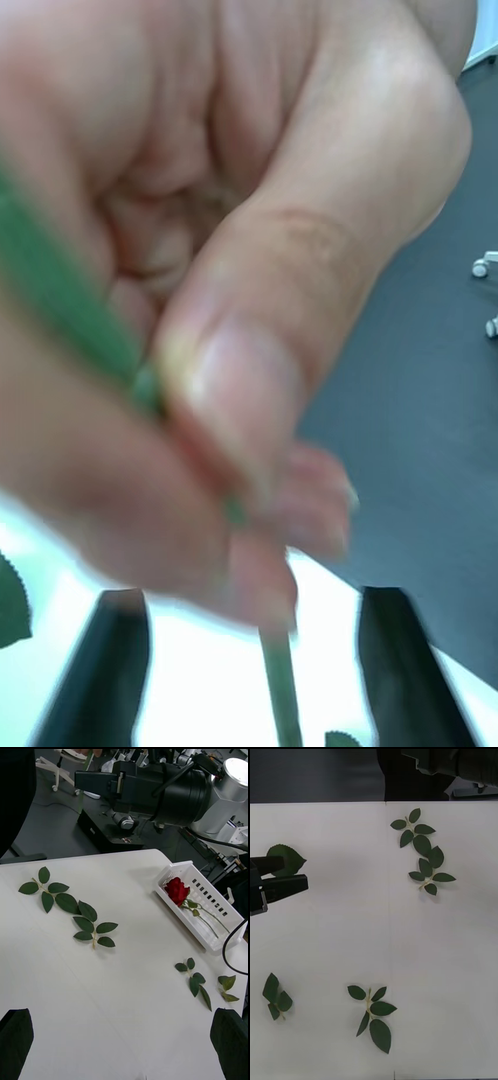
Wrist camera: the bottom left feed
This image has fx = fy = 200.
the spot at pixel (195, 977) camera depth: 24.2 inches.
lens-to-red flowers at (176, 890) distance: 30.8 inches.
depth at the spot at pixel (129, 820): 98.0 inches.
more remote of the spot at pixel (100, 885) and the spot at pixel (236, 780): The spot at pixel (100, 885).
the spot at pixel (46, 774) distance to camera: 113.5 inches.
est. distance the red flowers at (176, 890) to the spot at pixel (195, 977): 13.1 inches.
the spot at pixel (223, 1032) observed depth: 3.6 inches.
